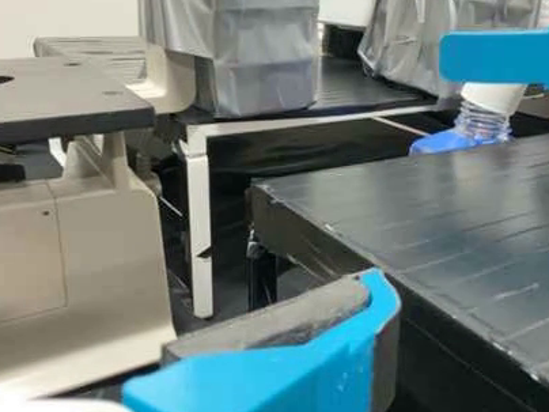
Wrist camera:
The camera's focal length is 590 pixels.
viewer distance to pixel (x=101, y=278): 15.2 inches
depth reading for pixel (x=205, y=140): 16.4 inches
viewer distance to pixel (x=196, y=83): 16.1 inches
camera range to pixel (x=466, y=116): 15.8 inches
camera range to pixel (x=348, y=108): 18.1 inches
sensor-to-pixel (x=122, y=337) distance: 15.9 inches
